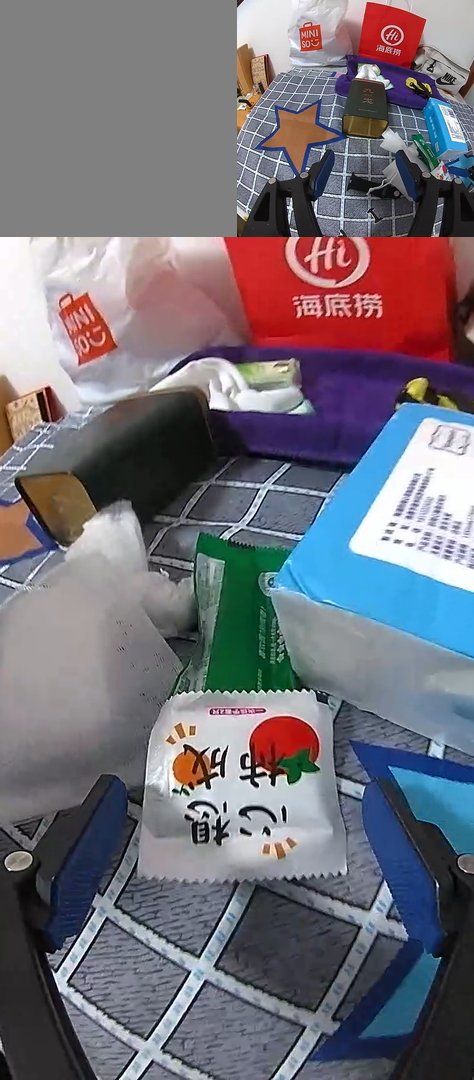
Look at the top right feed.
Depth comparison of the Nike bag seen at (443, 73) and the dark tin seen at (367, 111): the farther is the Nike bag.
Depth comparison of the Miniso bag seen at (317, 29) and the purple towel seen at (395, 85): the farther is the purple towel.
Depth comparison of the red paper bag seen at (391, 35) and the white pouch seen at (395, 141): the farther is the red paper bag.
The depth of the tissue pack seen at (443, 126) is 22 cm.
Looking through the camera, the orange star seen at (298, 132) is about 21 cm away.
The physical width of the dark tin seen at (367, 111) comes out to 7 cm.
